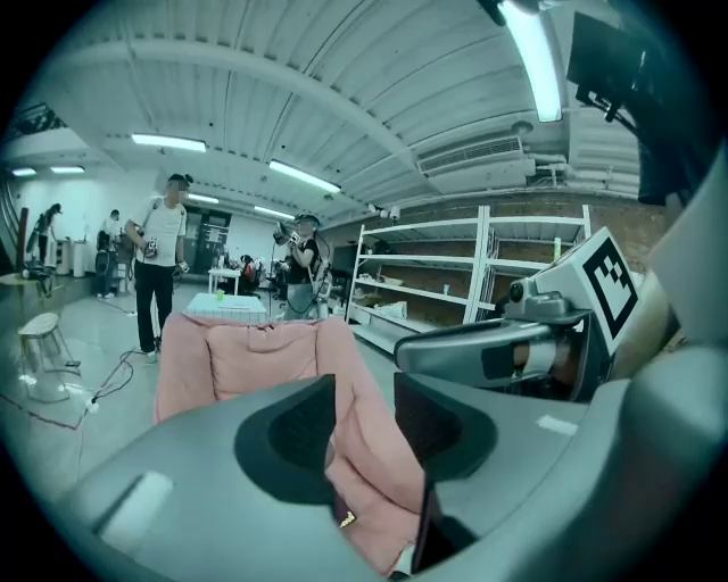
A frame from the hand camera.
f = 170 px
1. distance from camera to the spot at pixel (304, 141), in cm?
194.4 cm
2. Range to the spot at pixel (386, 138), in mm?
1627 mm
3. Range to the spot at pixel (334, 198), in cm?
373.4 cm
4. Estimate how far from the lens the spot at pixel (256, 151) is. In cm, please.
212.9 cm
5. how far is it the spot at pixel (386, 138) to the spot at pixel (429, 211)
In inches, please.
54.9 in
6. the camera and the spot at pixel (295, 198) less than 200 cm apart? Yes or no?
no
